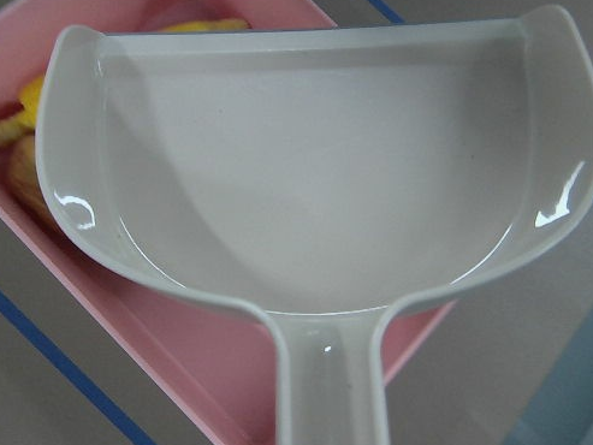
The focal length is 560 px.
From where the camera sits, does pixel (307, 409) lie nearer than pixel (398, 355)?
Yes.
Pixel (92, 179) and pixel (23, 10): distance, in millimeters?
~199 mm.
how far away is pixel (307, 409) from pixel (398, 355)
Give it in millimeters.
~220 mm.
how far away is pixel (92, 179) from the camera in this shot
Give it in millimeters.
~221 mm.
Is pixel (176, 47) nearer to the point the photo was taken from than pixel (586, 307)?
Yes.
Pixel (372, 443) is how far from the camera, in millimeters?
~130 mm.
